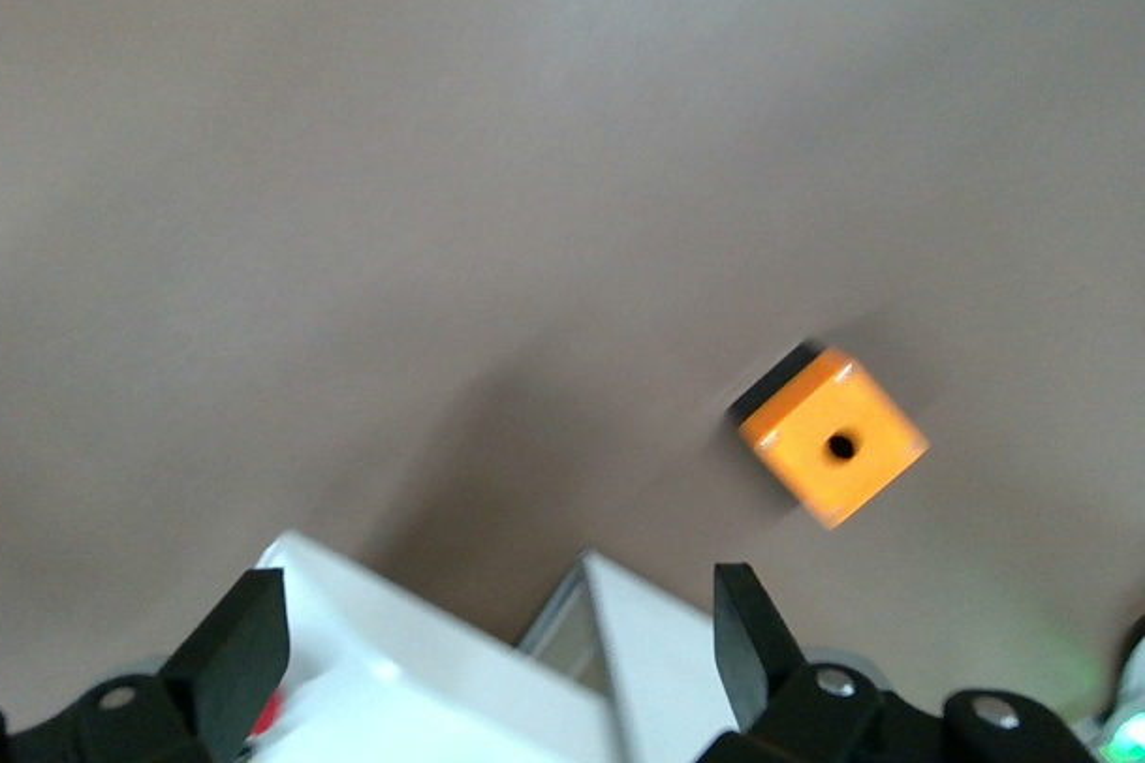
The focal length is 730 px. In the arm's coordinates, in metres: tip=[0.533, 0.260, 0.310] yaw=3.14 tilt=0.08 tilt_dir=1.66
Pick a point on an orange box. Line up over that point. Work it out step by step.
Orange box: at (820, 423)
Going straight down, the gripper lands at: (522, 312)
Gap right in the image ~ 0.176 m
Gap up in the image ~ -0.060 m
Image right, in the arm's axes = (cos(yaw), sin(yaw)) = (cos(3.14), sin(3.14)) = (-1.000, 0.002)
Image up, in the arm's axes = (-sin(yaw), cos(yaw)) = (-0.002, -1.000)
Move = gap right * image right + gap up * image up = 0.176 * (-1.000, 0.002) + (-0.060) * (-0.002, -1.000) = (-0.176, 0.060) m
Target = tip + move = (0.533, 0.260) + (-0.176, 0.060) = (0.357, 0.320) m
Distance to move = sqrt((-0.176)**2 + 0.060**2) = 0.186 m
Lined up to begin with (within 0.02 m)? 0.186 >= 0.02, so no
